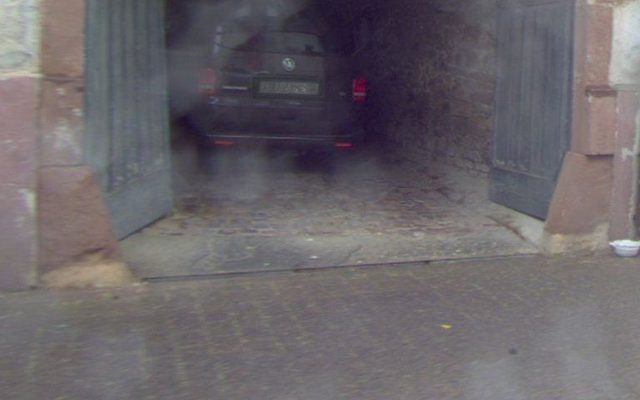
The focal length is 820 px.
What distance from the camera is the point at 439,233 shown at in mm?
6885

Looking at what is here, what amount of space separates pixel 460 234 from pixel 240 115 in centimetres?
284

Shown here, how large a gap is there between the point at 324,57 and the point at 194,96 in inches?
52.6

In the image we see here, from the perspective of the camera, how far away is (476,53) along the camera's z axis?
866 centimetres

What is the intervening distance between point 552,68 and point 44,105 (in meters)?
3.81

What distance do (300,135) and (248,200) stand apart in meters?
0.82

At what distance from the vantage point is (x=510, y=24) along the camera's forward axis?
7.31 m

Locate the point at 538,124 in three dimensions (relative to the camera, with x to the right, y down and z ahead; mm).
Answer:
(1916, -621, 7042)

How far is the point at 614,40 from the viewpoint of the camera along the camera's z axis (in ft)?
20.7

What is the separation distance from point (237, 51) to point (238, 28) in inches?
8.7

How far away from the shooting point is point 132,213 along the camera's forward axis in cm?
669

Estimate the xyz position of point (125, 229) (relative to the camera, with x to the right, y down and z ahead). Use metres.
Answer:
(-1.37, 0.19, 6.54)

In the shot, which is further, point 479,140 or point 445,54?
point 445,54

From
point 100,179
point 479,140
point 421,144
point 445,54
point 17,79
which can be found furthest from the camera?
point 421,144

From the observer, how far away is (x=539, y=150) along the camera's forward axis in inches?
275

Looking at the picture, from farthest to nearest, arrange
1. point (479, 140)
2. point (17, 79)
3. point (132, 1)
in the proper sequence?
point (479, 140) → point (132, 1) → point (17, 79)

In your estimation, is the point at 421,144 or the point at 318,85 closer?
the point at 318,85

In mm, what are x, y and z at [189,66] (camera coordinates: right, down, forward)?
(-1255, -1288, 8516)

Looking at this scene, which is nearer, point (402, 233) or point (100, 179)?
point (100, 179)

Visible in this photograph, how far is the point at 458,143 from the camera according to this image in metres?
9.08

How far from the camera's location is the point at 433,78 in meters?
9.73

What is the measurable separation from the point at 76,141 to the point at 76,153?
0.07m

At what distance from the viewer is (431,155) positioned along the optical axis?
9.81 m
